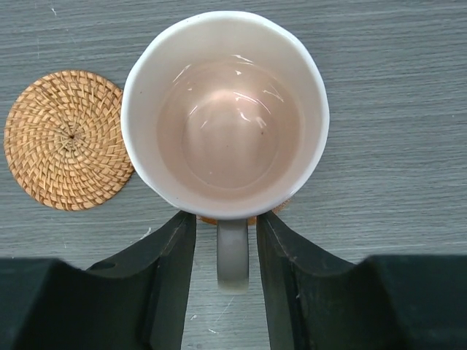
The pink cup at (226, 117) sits 158 mm from the camera.
